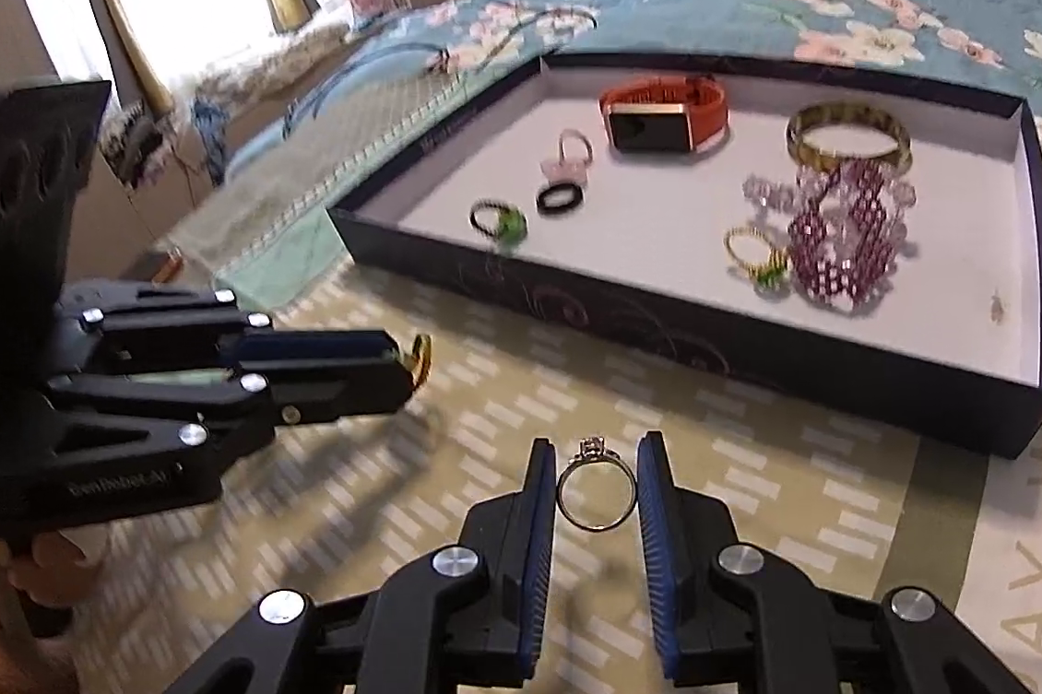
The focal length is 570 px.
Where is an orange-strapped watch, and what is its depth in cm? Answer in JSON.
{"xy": [663, 112], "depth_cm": 25.6}
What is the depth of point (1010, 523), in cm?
11.4
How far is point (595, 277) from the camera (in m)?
0.171
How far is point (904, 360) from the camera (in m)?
0.126
